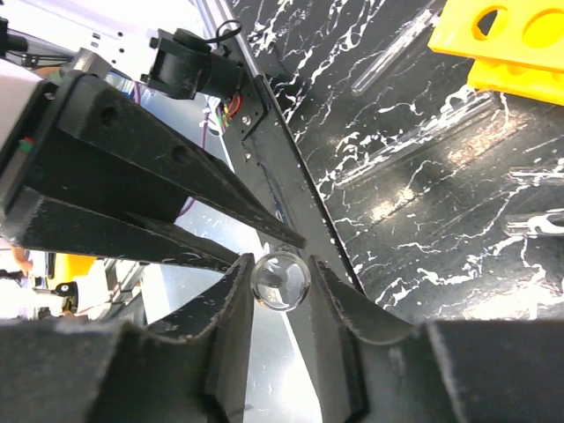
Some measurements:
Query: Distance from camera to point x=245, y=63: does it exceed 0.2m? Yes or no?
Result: yes
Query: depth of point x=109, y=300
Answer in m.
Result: 0.949m
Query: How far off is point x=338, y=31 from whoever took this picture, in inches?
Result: 16.4in
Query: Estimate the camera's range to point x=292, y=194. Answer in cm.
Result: 46.7cm
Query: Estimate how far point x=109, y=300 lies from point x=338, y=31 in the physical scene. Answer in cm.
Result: 89.3cm
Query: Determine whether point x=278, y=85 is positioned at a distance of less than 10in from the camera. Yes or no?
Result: no
